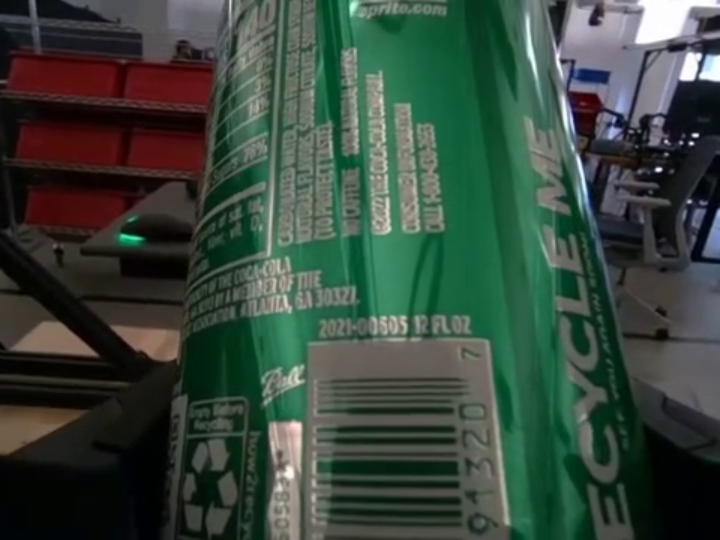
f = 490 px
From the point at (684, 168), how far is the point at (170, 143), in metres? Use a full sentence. Taking depth into account, the point at (684, 168) and the point at (170, 143) are 2.779 metres apart.
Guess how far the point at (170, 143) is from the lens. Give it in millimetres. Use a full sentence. The point at (170, 143) appears at a camera distance of 2453 millimetres.
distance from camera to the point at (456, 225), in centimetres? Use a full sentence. The point at (456, 225) lies at roughly 6.5 centimetres from the camera.
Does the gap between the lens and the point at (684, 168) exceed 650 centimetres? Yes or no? no
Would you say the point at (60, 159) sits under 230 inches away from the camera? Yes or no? yes
